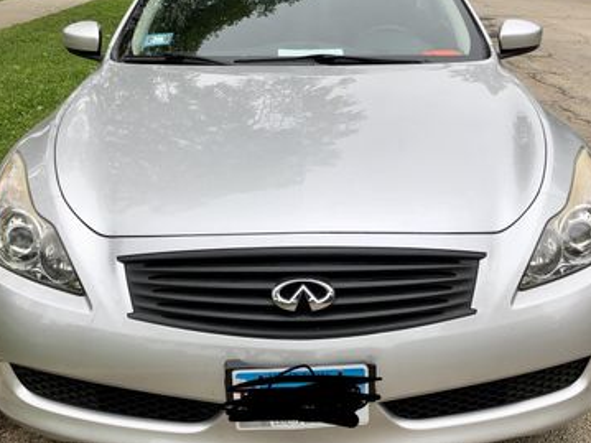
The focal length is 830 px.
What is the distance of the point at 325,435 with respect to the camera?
7.15 feet

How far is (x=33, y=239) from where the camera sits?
7.75ft

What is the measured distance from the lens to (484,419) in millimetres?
2238

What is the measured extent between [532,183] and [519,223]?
215 millimetres

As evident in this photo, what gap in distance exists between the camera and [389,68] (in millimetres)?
3340

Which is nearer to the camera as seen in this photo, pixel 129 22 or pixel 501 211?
pixel 501 211

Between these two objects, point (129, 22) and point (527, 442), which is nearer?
point (527, 442)

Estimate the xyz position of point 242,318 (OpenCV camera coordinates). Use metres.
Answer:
(-0.13, 0.25, 2.12)

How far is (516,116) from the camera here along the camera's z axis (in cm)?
285

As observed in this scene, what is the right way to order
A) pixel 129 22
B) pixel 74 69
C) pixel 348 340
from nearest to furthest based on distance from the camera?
pixel 348 340
pixel 129 22
pixel 74 69

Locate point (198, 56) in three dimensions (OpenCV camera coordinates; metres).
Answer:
(-0.41, -0.69, 3.53)

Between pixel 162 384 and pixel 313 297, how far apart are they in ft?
1.49

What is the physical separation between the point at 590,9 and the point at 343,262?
1729cm

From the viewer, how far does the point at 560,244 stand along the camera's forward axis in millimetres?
2301

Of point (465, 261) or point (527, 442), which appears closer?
point (465, 261)

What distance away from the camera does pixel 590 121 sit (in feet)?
23.2

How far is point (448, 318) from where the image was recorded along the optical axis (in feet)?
6.97

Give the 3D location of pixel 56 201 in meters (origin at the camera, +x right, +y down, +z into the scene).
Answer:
(-0.68, -0.06, 2.41)

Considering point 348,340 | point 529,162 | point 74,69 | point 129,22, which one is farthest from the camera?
point 74,69

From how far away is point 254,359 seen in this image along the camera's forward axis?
2092mm

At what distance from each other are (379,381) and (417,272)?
30 cm

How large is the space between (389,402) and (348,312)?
27cm

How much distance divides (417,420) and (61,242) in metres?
1.08
